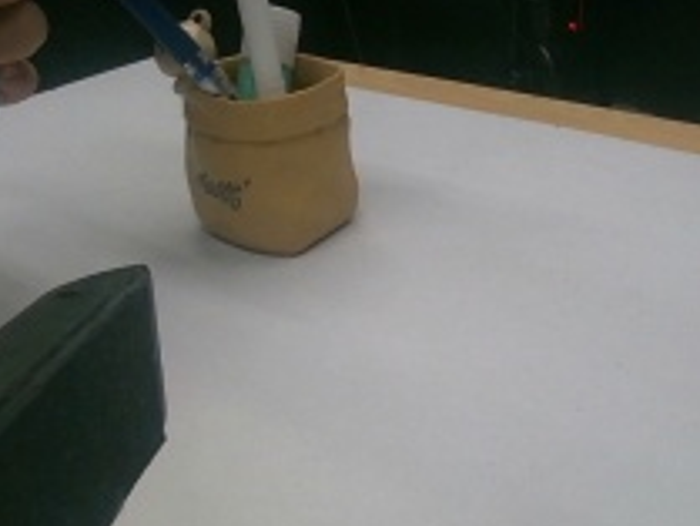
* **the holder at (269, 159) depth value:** 12.8 inches
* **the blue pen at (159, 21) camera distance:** 12.1 inches
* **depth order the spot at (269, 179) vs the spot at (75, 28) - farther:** the spot at (75, 28)
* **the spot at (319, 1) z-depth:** 60.4 inches
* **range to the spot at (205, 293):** 13.0 inches
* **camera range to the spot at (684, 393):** 9.5 inches
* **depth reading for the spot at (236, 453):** 9.5 inches
